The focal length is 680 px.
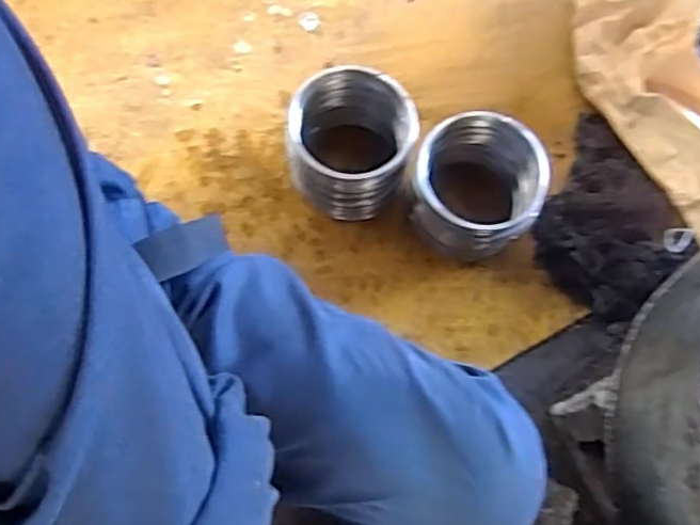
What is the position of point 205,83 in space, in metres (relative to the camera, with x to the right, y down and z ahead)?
(-0.219, -0.271, 1.034)

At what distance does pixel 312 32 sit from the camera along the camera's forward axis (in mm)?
1068

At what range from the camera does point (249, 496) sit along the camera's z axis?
0.302 meters

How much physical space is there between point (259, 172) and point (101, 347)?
0.789 metres

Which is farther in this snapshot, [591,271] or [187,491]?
[591,271]

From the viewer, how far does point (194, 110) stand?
3.378 feet

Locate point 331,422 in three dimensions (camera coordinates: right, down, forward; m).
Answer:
(-0.012, 0.100, 0.425)

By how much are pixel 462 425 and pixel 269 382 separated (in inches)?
4.92

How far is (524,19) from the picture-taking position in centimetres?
104.6

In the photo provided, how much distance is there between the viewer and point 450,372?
459mm

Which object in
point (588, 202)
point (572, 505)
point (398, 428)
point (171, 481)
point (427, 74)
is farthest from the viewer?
point (427, 74)

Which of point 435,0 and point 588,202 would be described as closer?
point 588,202

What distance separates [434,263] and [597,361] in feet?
0.846

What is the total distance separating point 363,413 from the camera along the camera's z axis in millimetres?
426

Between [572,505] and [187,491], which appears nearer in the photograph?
[187,491]

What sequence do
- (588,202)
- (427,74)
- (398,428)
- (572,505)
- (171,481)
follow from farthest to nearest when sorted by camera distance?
(427,74)
(588,202)
(572,505)
(398,428)
(171,481)

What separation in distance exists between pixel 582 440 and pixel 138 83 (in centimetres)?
80.0

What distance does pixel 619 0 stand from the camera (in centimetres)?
94.4

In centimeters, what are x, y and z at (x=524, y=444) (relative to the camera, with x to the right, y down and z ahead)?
(11.1, 11.6, 42.7)

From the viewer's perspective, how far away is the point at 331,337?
452mm

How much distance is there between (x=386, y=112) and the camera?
91.0 centimetres

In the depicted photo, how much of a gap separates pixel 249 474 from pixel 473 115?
2.138 feet

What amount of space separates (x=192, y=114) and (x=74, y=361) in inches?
33.88
